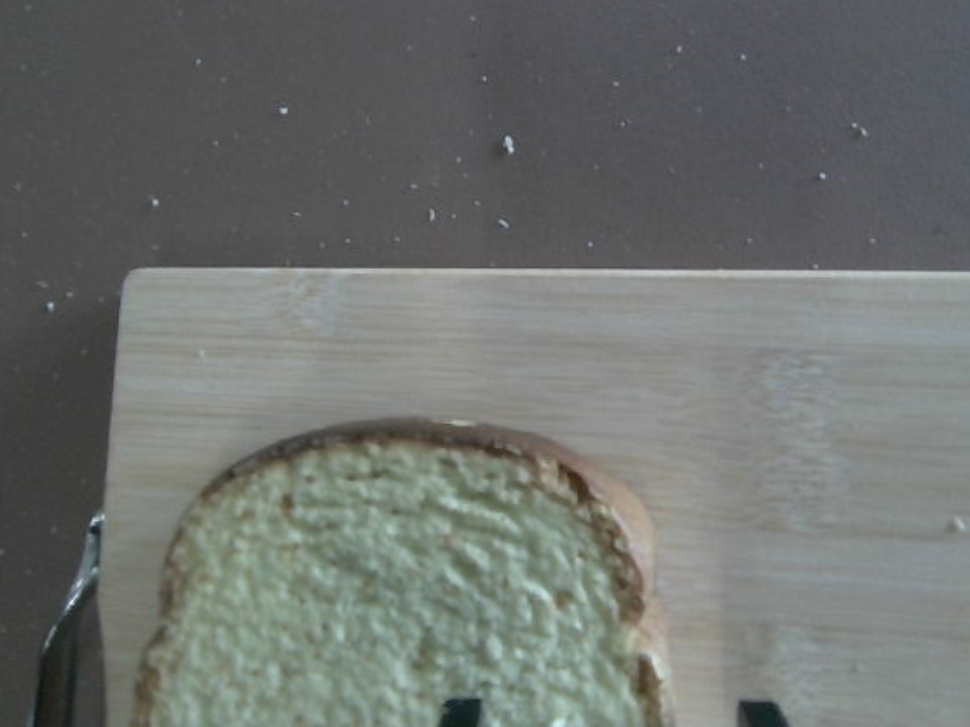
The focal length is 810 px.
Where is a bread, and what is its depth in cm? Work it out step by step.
Pixel: (391, 588)
Endpoints: (163, 572), (655, 572)
Size in pixels = 655 − 163 = 492 px
Physical size ≈ 10.3 cm
Distance from the camera = focal length × physical size ÷ size in pixels = 810 × 10.3 ÷ 492 = 17.0 cm
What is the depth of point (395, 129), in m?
0.212
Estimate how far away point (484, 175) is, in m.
0.206
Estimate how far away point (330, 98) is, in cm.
21.6
